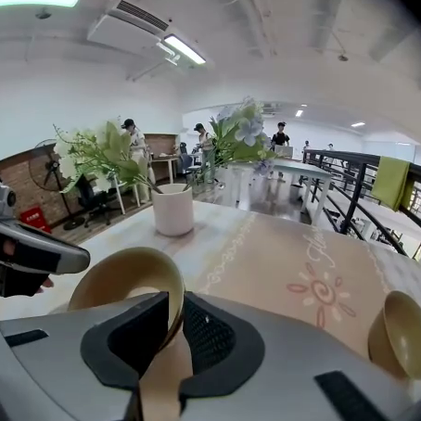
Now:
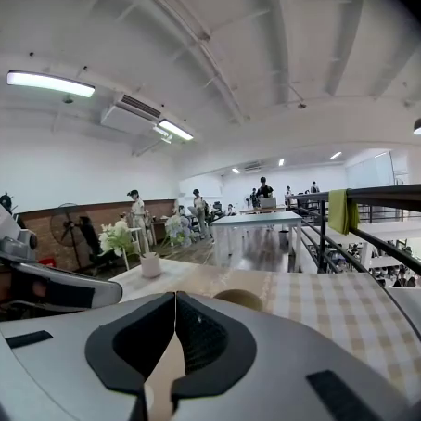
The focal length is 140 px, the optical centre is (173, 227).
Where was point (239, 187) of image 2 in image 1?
hidden
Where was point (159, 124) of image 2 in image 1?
[165, 40]
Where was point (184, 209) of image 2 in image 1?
[187, 147]
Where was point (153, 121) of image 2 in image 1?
[157, 35]
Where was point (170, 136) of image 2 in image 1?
[176, 57]
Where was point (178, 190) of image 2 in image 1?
[181, 124]
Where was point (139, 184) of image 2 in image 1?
[135, 114]
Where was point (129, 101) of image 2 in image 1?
[127, 8]
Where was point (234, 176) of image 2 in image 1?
hidden
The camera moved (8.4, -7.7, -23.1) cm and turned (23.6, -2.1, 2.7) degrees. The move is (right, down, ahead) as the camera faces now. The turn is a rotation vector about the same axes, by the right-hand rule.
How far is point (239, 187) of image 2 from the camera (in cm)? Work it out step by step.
Match in image 1: hidden, so can't triangulate
Depth by eye ≈ 460.4 cm
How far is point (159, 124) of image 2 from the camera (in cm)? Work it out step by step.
Match in image 1: (165, 40)
Lens distortion: too large to triangulate
Depth by eye ≈ 230.4 cm
